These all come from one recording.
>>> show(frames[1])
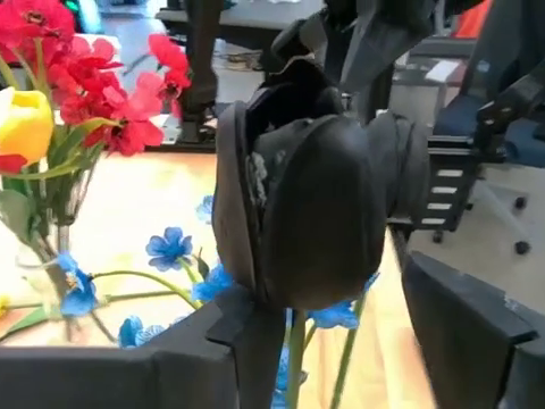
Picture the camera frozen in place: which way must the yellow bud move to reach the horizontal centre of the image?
Right.
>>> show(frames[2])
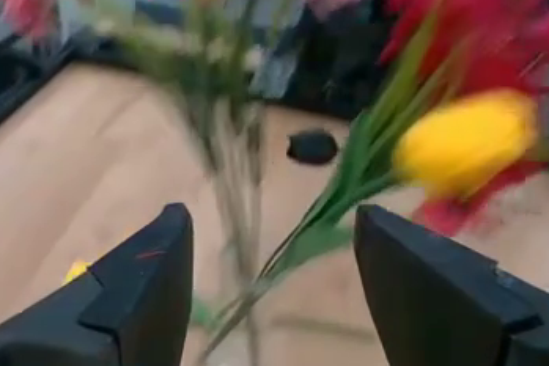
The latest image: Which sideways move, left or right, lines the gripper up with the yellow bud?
Right.
